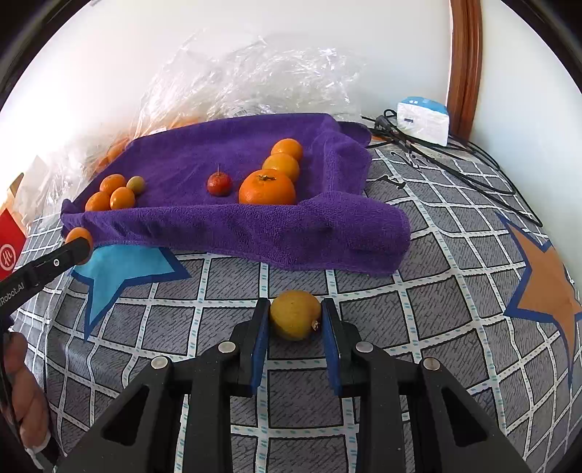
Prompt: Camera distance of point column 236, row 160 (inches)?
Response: about 9.6 in

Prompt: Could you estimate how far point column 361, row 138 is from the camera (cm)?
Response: about 25.7 cm

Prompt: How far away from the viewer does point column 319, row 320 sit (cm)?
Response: about 11.0 cm

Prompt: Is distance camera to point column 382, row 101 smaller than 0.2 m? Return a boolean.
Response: false

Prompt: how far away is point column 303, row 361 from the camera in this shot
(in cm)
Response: about 10.6 cm

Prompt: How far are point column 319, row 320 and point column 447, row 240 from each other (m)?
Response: about 0.118 m

